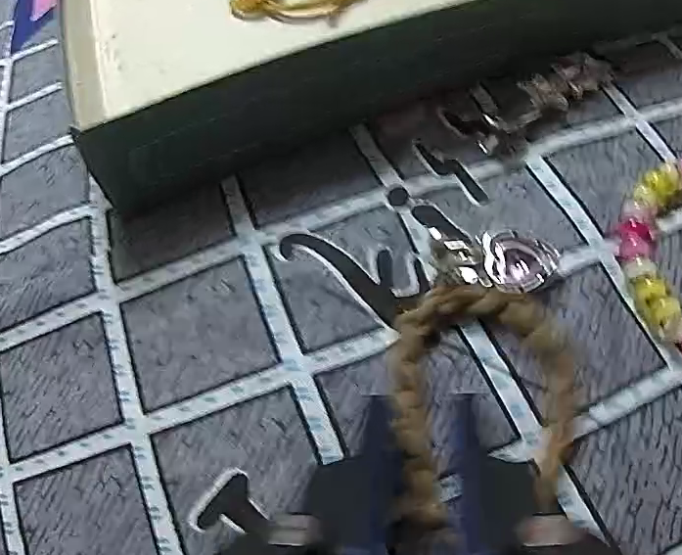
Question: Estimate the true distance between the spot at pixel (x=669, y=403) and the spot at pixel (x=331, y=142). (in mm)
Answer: 121

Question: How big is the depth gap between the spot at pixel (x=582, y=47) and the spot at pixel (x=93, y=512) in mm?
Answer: 68

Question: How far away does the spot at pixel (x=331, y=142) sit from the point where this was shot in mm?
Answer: 181

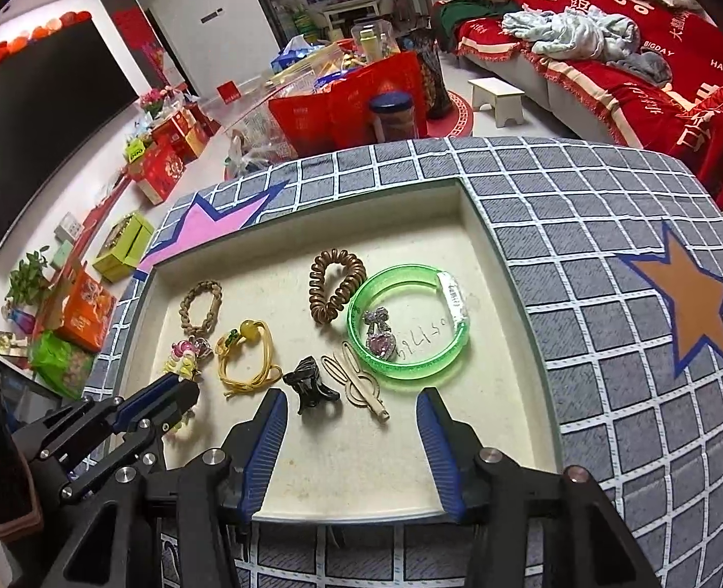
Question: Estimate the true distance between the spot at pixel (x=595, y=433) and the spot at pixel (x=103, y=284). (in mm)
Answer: 1997

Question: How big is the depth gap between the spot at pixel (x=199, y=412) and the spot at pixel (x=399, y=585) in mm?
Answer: 83

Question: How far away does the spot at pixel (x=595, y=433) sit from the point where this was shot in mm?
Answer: 127

